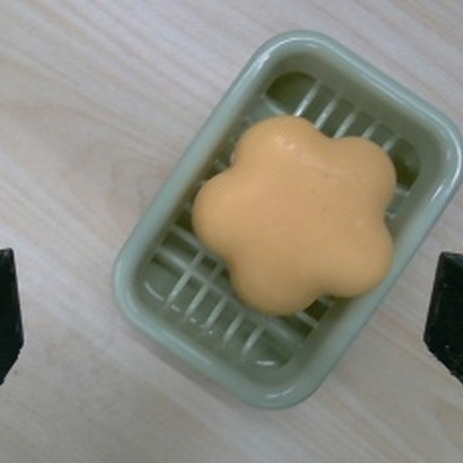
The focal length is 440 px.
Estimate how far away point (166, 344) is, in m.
0.155
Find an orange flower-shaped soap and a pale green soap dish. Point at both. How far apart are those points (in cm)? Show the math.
Orange flower-shaped soap: at (290, 212), depth ≈ 13.1 cm
Pale green soap dish: at (268, 356), depth ≈ 16.7 cm
Difference in the image plane ≈ 5.3 cm
Depth difference = 16.7 − 13.1 = 3.6 cm
Total distance = √(difference in the image plane² + depth difference²) = √(5.3² + 3.6²) = 6.4 cm
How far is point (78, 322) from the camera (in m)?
0.191
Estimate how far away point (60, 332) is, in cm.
19.1
